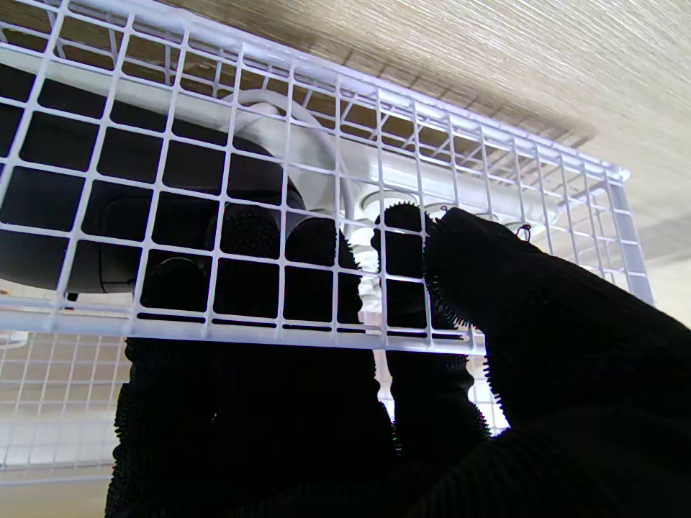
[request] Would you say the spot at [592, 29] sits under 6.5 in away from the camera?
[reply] Yes
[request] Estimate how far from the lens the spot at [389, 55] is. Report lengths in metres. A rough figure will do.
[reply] 0.13 m
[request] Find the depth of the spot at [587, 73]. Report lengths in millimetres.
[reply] 131 mm
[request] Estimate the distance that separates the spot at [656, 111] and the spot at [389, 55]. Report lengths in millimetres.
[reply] 111 mm
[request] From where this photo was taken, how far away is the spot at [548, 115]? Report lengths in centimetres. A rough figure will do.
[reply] 15 cm
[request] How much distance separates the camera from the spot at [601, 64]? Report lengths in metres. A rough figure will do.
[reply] 0.13 m
